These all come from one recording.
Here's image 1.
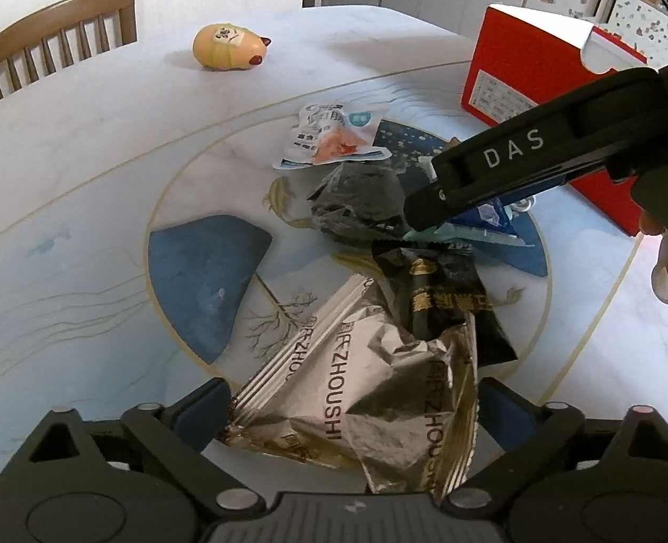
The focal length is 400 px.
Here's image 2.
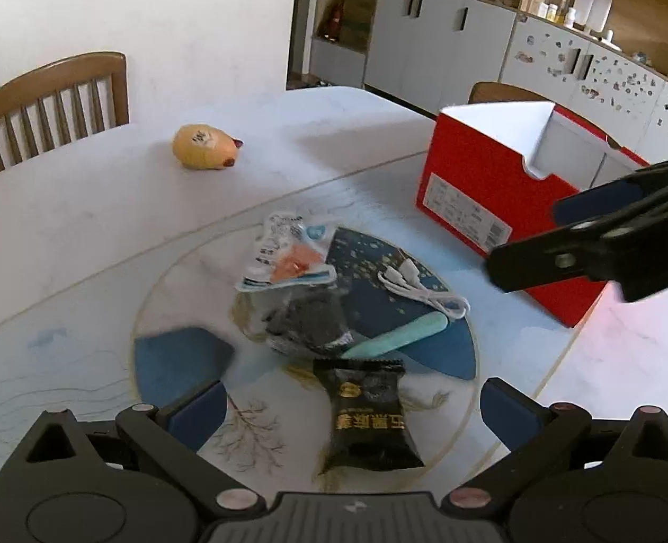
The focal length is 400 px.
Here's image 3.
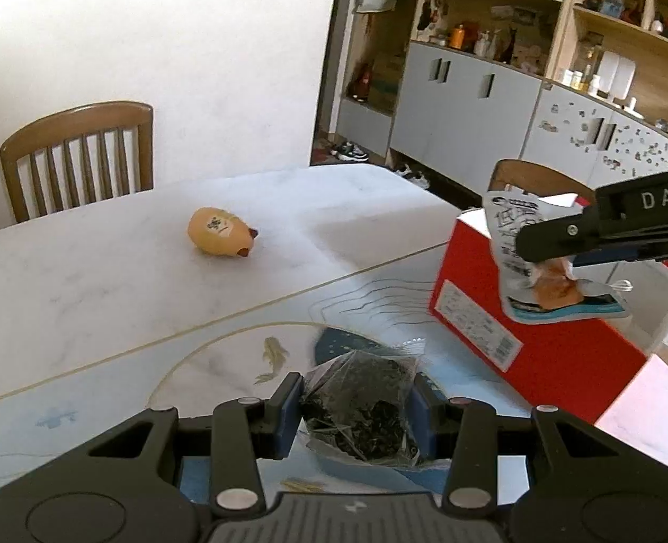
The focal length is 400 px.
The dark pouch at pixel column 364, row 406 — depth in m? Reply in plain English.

0.122 m or so.

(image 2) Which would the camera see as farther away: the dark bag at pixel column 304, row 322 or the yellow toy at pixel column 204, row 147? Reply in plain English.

The yellow toy lies farther out.

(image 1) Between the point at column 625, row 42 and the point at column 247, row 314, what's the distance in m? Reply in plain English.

~2.014 m

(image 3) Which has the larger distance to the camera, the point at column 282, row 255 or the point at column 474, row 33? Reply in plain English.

The point at column 474, row 33 is further.

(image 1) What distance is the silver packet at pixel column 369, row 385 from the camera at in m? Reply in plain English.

It's roughly 0.121 m from the lens.

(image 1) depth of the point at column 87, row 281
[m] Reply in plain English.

Somewhere near 0.175 m.

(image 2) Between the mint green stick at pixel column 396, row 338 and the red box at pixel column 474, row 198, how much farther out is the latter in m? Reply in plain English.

Just about 0.079 m.

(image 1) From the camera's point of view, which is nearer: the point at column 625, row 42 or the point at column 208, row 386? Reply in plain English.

It's the point at column 208, row 386.

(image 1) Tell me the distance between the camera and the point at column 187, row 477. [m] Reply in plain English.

I'd say 0.063 m.

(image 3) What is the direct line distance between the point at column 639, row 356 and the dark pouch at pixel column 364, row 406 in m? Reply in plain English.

Straight line: 0.222 m.

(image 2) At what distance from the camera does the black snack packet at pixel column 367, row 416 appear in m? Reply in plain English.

0.183 m, roughly.

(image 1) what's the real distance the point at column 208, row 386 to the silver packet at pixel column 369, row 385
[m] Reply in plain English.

Close to 0.051 m.

